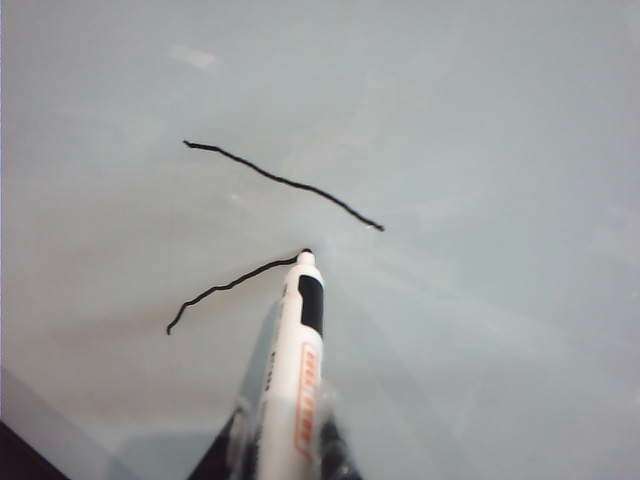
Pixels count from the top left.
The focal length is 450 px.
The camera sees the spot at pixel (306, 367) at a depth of 0.11 meters.
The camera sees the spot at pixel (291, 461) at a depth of 0.09 meters.
